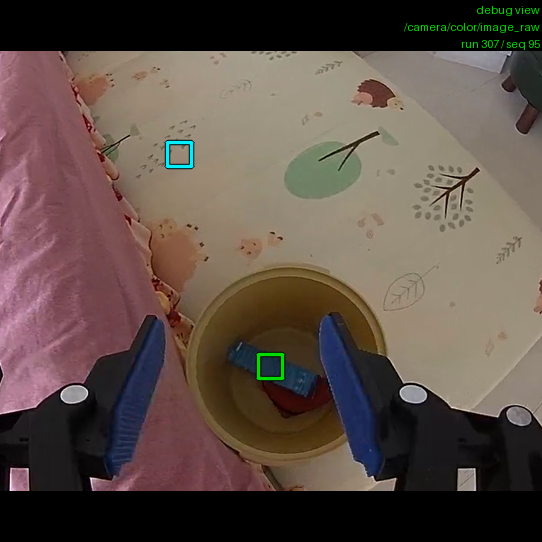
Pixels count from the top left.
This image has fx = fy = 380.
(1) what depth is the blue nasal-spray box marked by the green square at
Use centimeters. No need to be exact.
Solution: 68
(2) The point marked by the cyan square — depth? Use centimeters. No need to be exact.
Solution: 98
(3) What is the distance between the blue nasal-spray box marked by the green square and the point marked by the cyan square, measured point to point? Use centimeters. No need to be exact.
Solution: 63
